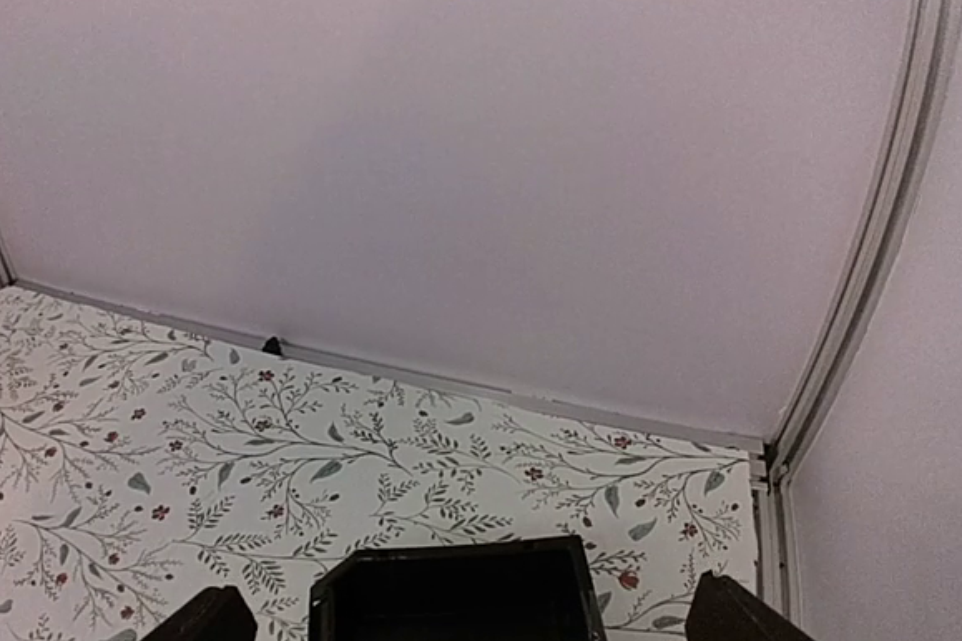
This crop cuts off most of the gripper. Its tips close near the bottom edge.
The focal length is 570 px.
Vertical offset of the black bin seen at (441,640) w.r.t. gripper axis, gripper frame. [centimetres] Down by 25.1 cm
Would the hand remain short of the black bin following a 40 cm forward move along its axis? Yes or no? No
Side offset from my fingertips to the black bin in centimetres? Left by 1.3 cm
